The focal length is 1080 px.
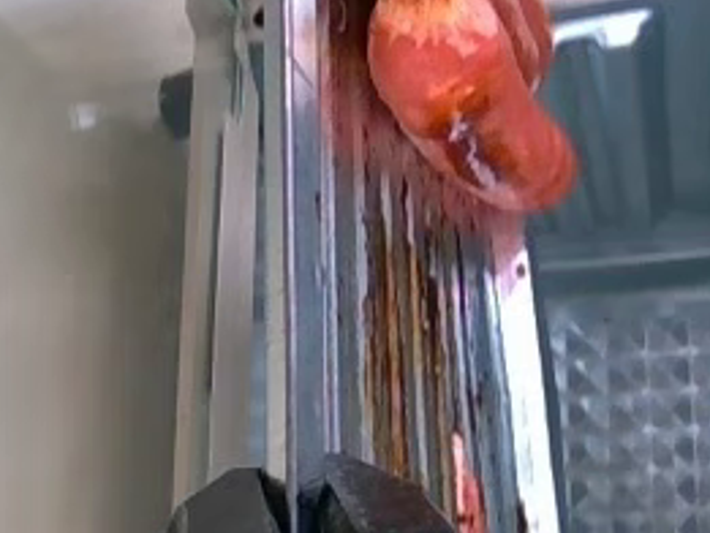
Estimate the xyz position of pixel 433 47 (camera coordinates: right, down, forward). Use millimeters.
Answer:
(9, -25, 131)

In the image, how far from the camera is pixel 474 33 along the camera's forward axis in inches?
5.25

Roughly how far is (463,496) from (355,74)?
70mm

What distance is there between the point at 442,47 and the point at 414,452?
5.5cm

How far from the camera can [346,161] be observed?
0.13 metres

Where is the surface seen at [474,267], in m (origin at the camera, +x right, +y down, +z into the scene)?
(0.019, 0.001, 0.183)

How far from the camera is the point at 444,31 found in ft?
0.43

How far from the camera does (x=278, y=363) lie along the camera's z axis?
0.318 ft

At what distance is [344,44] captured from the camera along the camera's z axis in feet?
0.44

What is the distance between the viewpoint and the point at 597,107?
31.1cm

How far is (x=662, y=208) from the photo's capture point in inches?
14.34

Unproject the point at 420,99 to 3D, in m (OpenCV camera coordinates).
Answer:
(0.007, -0.020, 0.133)

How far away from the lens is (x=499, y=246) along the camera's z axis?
0.20 meters

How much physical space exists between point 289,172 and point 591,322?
29.0cm

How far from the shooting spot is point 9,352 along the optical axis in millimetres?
245
